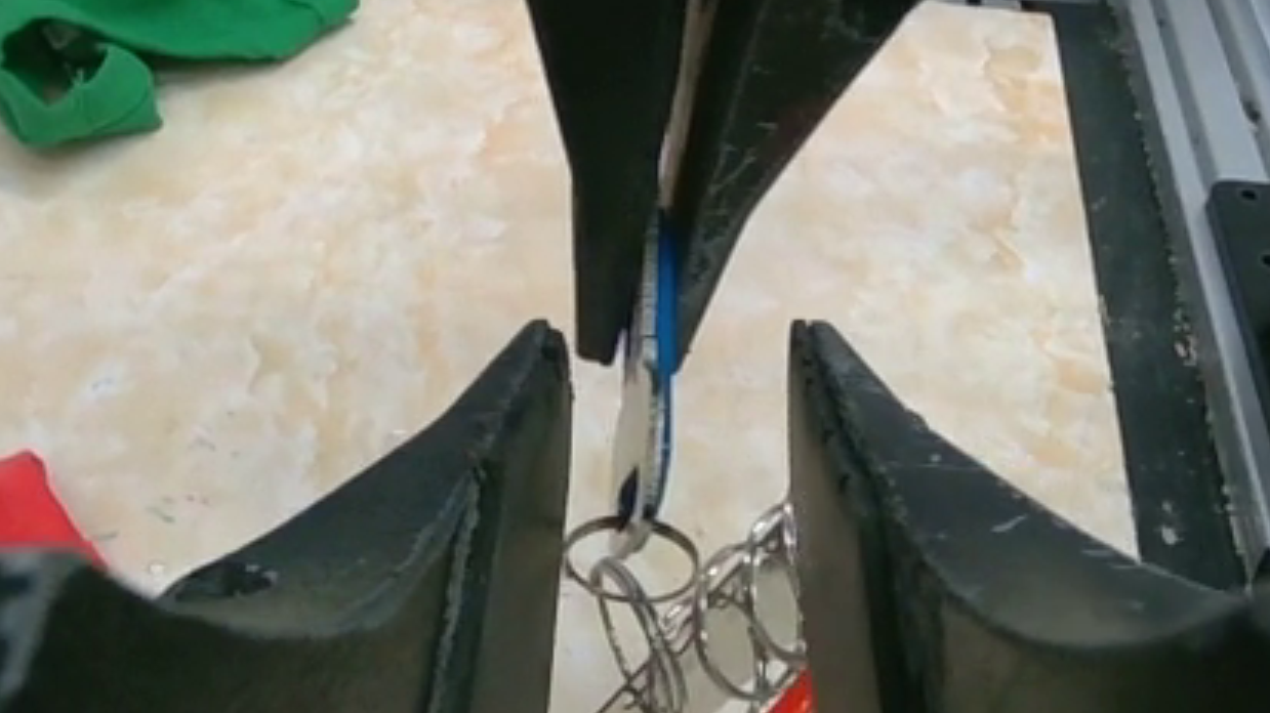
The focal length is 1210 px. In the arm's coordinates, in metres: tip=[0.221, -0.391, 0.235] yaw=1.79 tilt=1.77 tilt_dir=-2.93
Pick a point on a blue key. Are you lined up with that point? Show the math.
Blue key: pixel (665, 336)
Spot straight below the gripper: (681, 353)
Error right in the picture ≈ -0.002 m
Error up in the picture ≈ 0.001 m
Picture right, in the arm's axes = (cos(yaw), sin(yaw)) = (cos(1.79), sin(1.79)) = (-0.217, 0.976)
Picture up, in the arm's axes = (-sin(yaw), cos(yaw)) = (-0.976, -0.217)
Move = error right · picture right + error up · picture up = -0.002 · (-0.217, 0.976) + 0.001 · (-0.976, -0.217) = (-0.001, -0.002) m
Target = tip + move = (0.221, -0.391) + (-0.001, -0.002) = (0.220, -0.393) m
Distance to move = √((-0.001)² + (-0.002)²) = 0.002 m
Lined up (within 0.02 m)? 0.002 < 0.02, so yes
